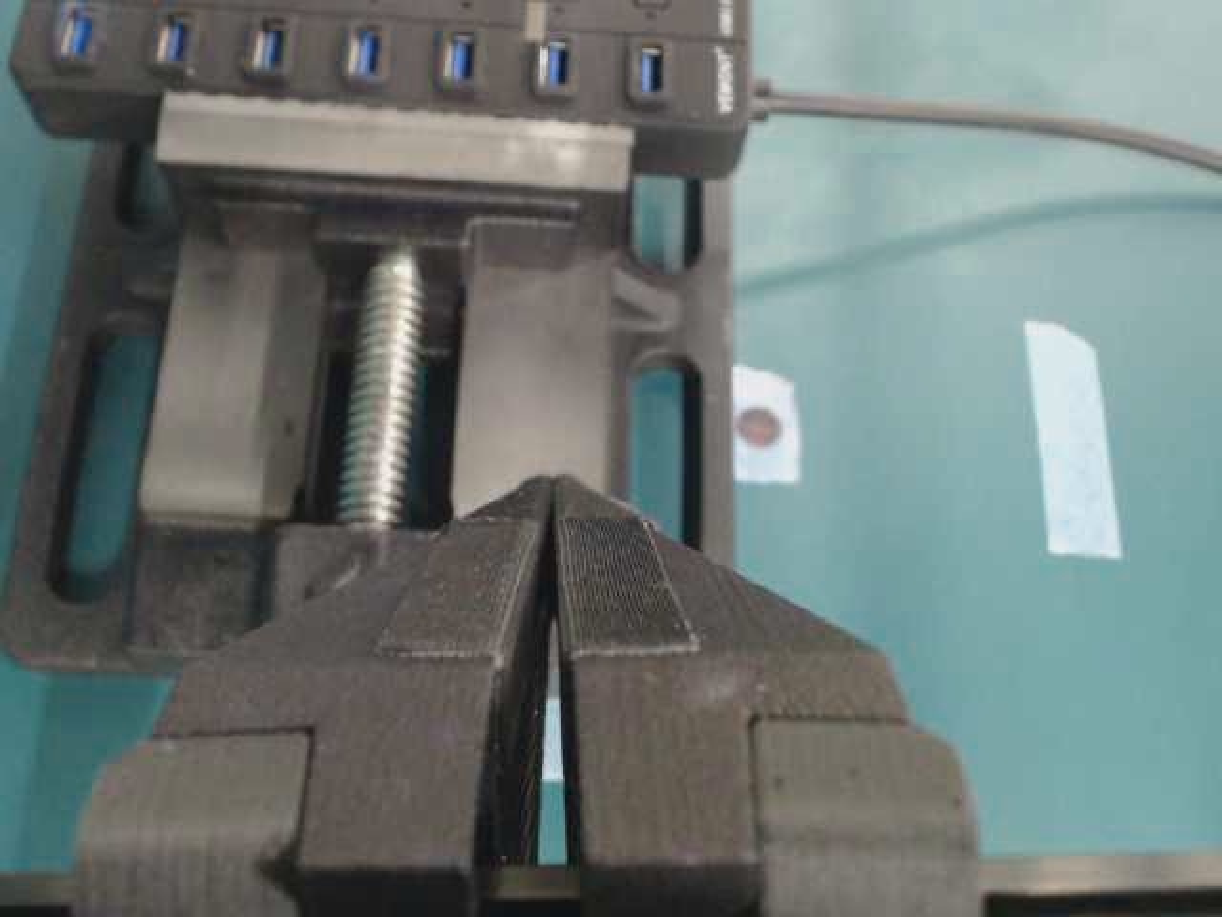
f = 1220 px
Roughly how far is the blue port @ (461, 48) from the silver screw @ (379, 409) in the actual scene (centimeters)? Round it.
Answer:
Somewhere around 8cm.
